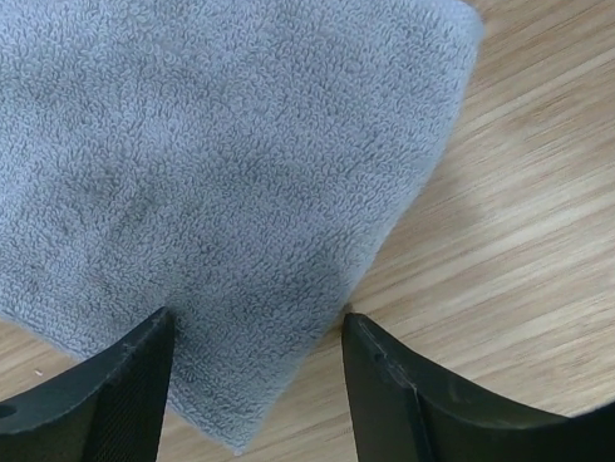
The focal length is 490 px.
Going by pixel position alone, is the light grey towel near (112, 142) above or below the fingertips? above
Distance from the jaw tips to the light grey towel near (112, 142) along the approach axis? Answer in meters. 0.031 meters
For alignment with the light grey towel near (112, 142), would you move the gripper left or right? left
